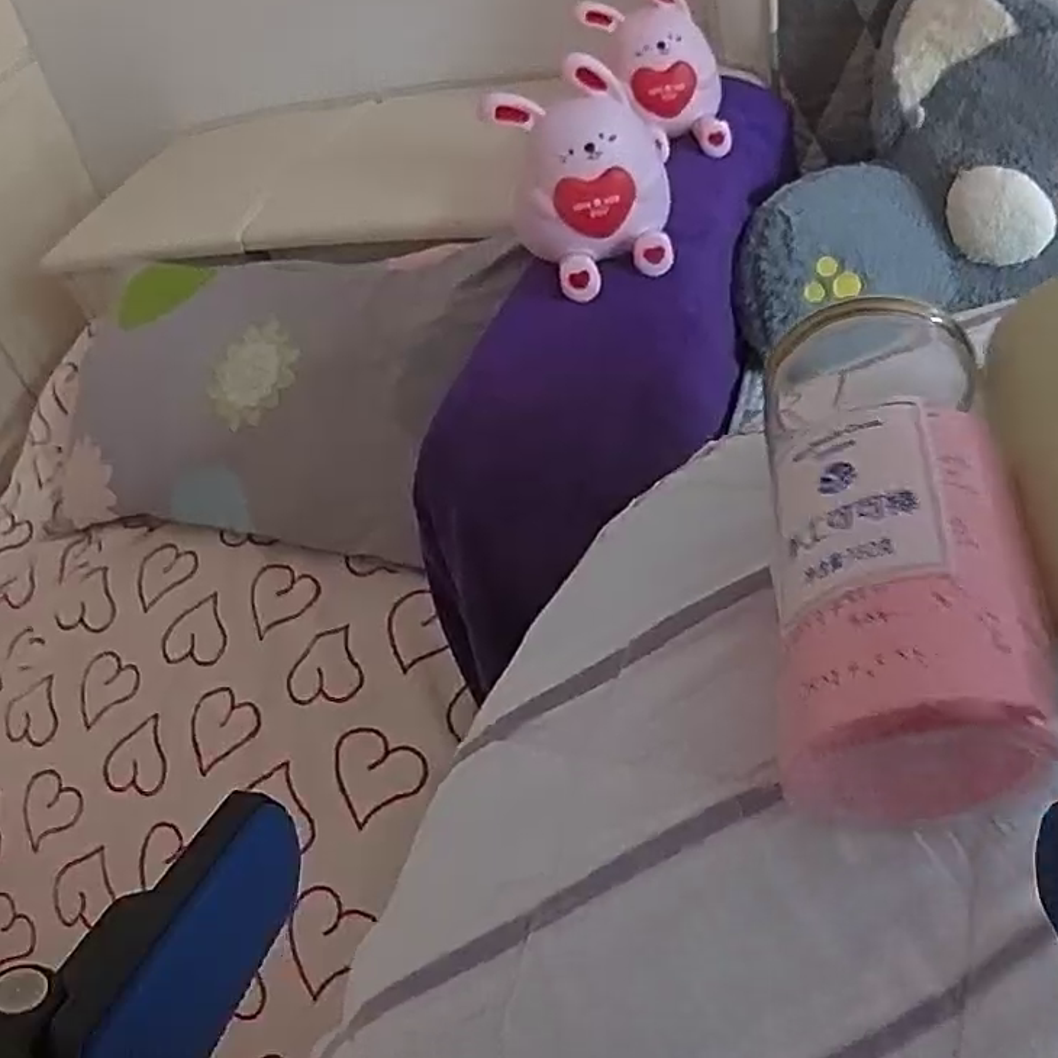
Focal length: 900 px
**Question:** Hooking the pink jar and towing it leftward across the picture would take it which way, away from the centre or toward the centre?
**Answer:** Toward the centre

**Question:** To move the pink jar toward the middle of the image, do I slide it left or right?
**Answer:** Left

